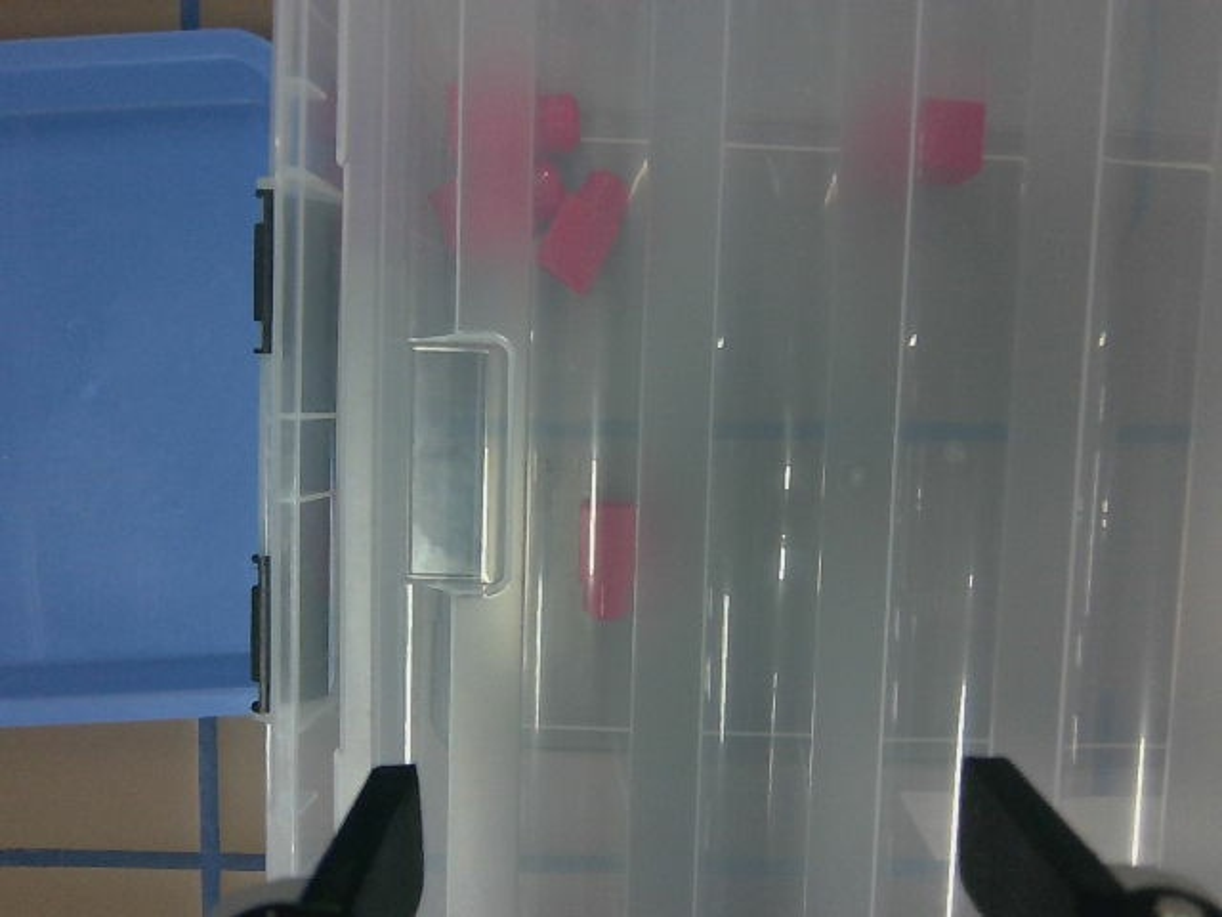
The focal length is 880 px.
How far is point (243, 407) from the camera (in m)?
0.46
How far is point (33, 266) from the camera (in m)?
0.45
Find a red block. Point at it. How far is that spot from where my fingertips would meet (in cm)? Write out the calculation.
Where the fingertips would meet: pixel (684, 778), depth ≈ 16.0 cm
Red block: pixel (575, 249), depth ≈ 30.1 cm
Ahead = object depth − fingertip depth = 30.1 − 16.0 = 14.1 cm
Right of the fingertips ≈ -2.7 cm
Down from the fingertips ≈ -12.9 cm
Distance = √(ahead² + right² + down²) = √(14.1² + (-2.7)² + (-12.9)²) = 19.3 cm
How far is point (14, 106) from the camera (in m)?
0.44
